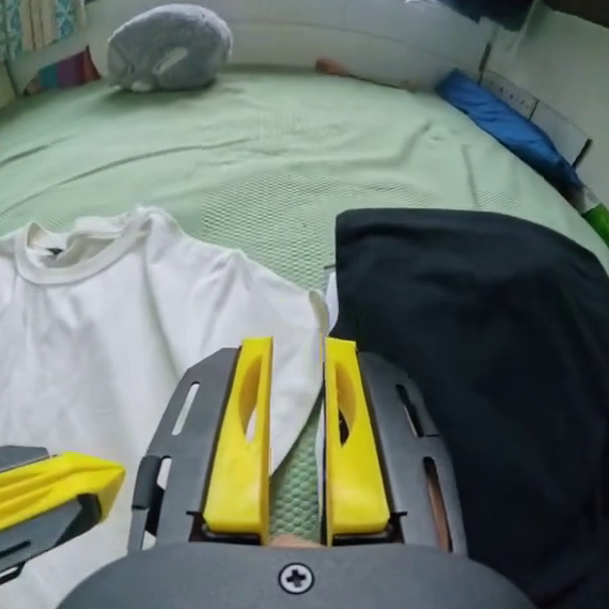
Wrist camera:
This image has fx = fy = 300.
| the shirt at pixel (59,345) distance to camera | 23.1 centimetres |
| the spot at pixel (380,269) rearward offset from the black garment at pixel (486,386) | 5.7 centimetres |
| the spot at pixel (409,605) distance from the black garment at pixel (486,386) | 13.9 centimetres |
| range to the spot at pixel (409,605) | 3.1 centimetres |
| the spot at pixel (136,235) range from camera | 31.3 centimetres |
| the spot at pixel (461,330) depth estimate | 16.3 centimetres |
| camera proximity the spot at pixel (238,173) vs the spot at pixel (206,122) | The spot at pixel (238,173) |
